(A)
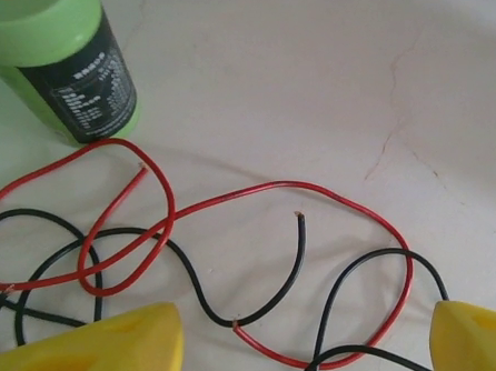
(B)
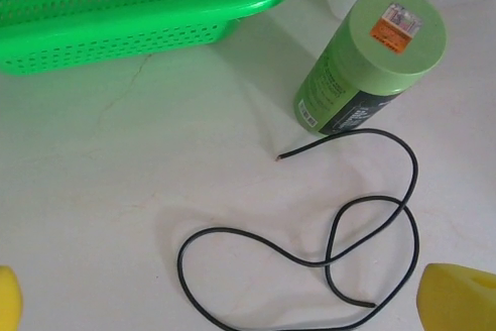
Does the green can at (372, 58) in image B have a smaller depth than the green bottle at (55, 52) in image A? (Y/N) N.
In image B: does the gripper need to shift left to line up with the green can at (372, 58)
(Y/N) N.
